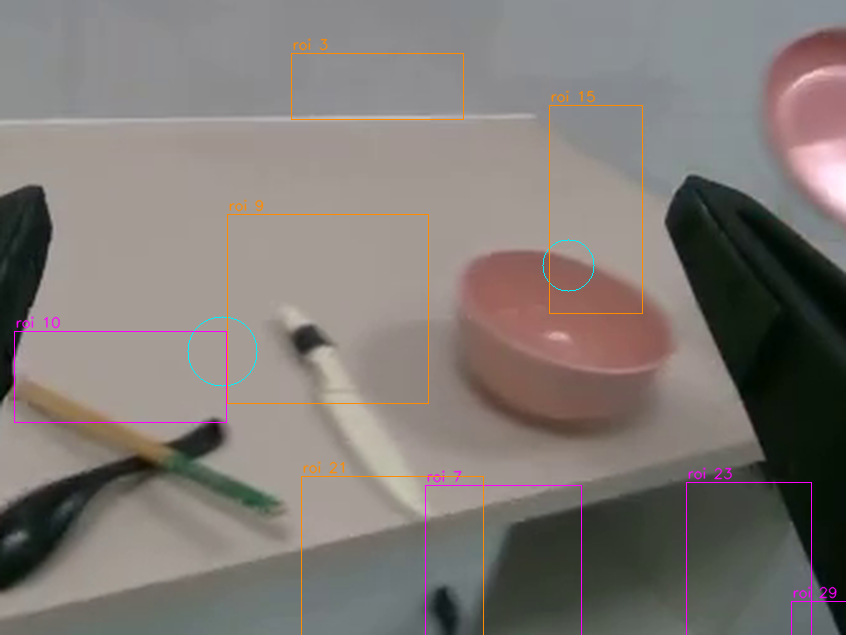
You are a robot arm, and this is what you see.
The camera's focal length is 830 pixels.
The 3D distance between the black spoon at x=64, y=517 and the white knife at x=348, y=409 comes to 19.2 cm.
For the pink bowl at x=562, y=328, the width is 12.6 cm.
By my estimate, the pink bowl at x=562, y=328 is 61.9 cm from the camera.
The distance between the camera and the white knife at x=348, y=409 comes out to 52.5 cm.
